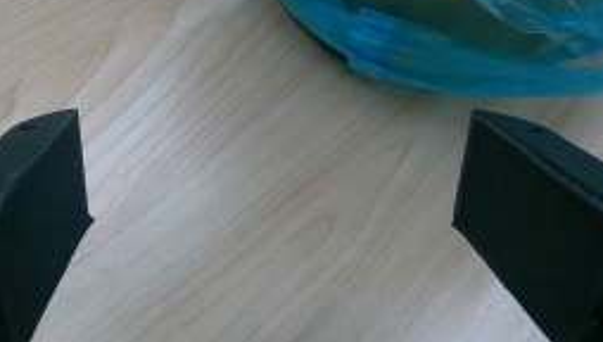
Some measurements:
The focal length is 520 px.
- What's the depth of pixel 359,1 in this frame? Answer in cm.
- About 21.3 cm
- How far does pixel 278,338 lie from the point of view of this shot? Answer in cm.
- About 16.7 cm
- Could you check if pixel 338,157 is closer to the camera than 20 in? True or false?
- True
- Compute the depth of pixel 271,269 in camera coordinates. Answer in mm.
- About 179 mm
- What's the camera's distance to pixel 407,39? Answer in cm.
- About 20.9 cm
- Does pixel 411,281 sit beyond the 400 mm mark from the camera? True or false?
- False
